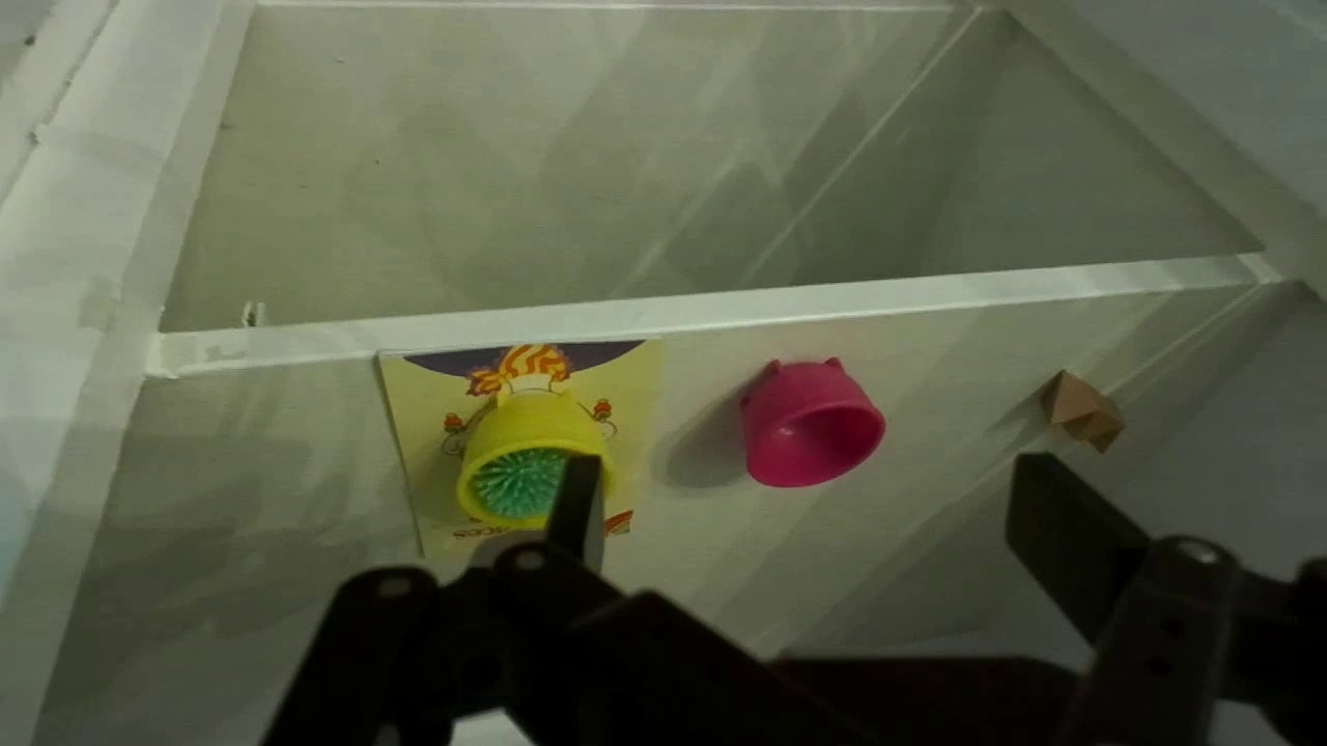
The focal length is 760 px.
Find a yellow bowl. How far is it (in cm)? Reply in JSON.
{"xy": [536, 421], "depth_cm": 27.6}
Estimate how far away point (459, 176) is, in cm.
54.0
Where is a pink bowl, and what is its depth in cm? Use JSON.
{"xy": [813, 418], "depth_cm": 32.2}
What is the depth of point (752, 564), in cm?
46.2
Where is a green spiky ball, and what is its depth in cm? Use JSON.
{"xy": [518, 480], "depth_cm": 28.3}
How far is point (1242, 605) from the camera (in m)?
0.110
